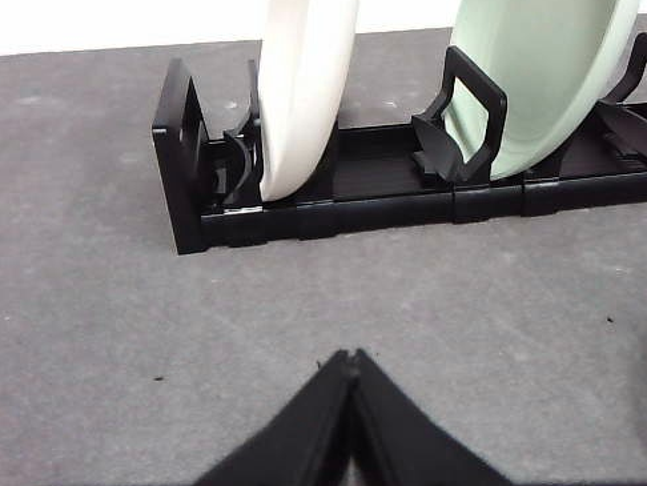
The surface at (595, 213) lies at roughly 37 centimetres from the camera.
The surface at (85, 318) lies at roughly 32 centimetres from the camera.
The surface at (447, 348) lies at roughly 29 centimetres from the camera.
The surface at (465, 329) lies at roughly 30 centimetres from the camera.
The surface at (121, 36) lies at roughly 71 centimetres from the camera.
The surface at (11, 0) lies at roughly 68 centimetres from the camera.
